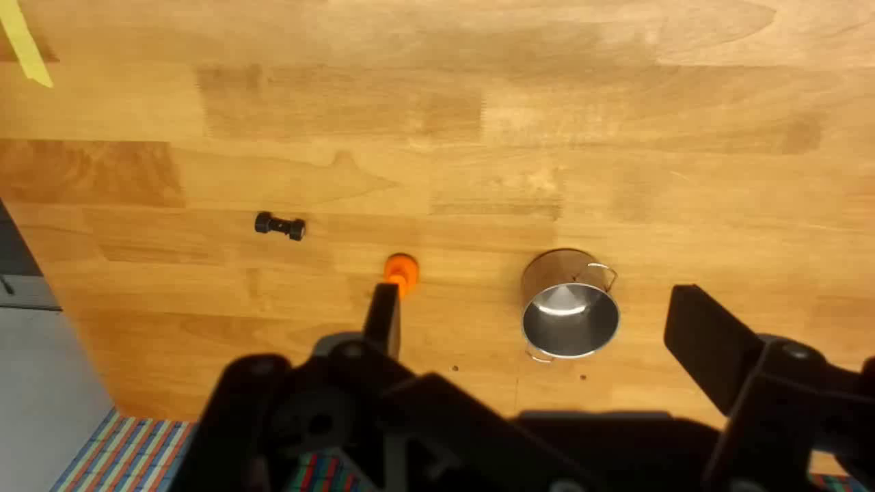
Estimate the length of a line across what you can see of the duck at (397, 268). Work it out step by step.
Actual size ~ 4.5 cm
Opposite edges: (387, 258), (416, 286)
Size in the image = sqrt((416 - 387)**2 + (286 - 258)**2) = 40 px
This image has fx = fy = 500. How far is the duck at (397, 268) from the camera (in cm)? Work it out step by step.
Distance = focal length * actual size / size in the image = 500 * 4.5 / 40 = 56.2 cm
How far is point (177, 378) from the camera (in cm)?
72.8
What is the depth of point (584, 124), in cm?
45.7
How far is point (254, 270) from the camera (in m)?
0.596
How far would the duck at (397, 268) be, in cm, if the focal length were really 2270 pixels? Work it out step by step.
Distance = focal length * actual size / size in the image = 2270 * 4.5 / 40 = 255.4 cm
